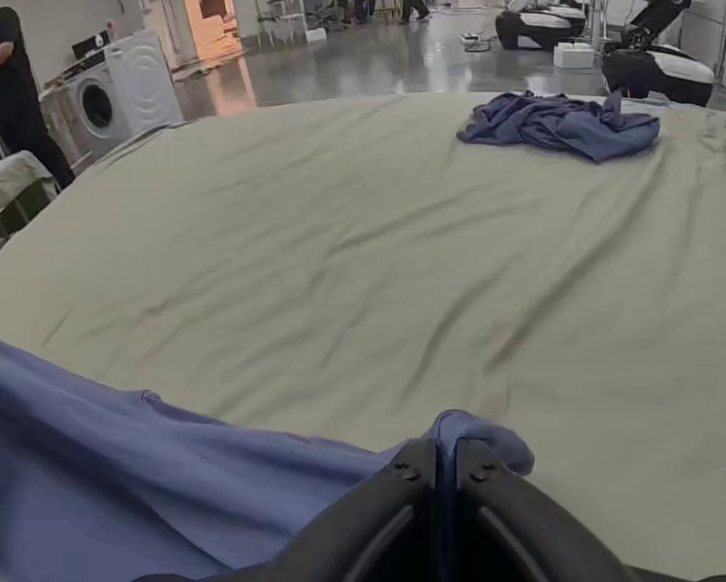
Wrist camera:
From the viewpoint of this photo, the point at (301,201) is 59 centimetres away.
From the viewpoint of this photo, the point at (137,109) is 247 centimetres away.
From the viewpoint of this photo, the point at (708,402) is 24 centimetres away.
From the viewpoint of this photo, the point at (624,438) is 24 centimetres away.
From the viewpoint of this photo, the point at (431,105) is 84 centimetres away.
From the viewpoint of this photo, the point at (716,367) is 25 centimetres away.
